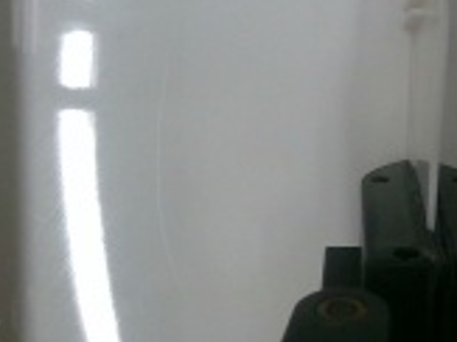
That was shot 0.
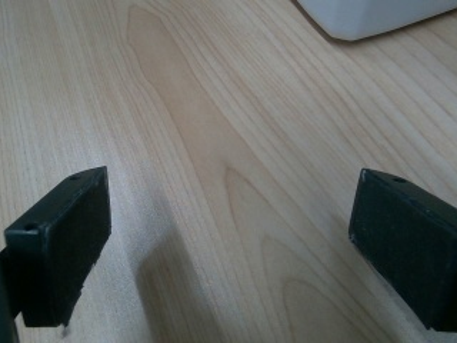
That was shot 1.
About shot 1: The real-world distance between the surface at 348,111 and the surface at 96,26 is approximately 15 centimeters.
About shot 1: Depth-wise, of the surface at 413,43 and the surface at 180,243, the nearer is the surface at 180,243.
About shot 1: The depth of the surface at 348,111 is 14 centimeters.
